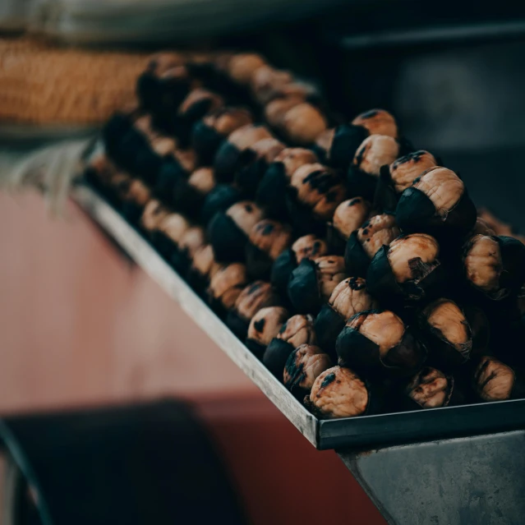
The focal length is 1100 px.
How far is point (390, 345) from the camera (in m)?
0.414
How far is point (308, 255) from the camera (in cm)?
48.9
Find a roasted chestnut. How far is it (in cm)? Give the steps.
Location: (379, 345)
Edge pixels: (338, 335), (425, 356)
Size in pixels = sqrt((425 - 338)^2 + (356 - 335)^2) = 89 px
Physical size: about 3.4 cm
Depth = focal length * physical size / size in pixels = 1100 * 3.4 / 89 = 42.0 cm
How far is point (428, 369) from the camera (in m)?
0.422
